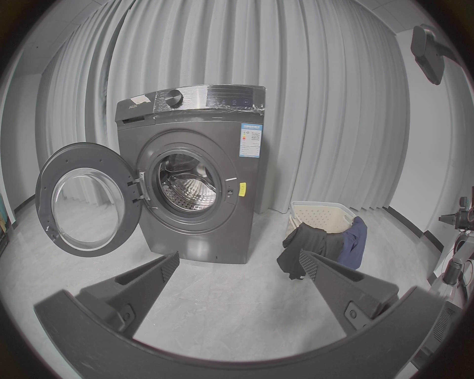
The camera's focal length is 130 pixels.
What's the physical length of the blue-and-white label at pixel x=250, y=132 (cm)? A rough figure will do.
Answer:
11 cm
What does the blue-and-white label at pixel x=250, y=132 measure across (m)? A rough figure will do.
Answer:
0.07 m
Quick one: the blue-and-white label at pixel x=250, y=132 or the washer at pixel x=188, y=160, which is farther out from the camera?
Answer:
The washer
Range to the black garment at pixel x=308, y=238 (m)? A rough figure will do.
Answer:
0.47 m
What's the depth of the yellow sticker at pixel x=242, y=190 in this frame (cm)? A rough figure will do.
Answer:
48 cm
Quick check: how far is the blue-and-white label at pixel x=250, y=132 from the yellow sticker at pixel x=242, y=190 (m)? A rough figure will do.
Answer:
0.21 m
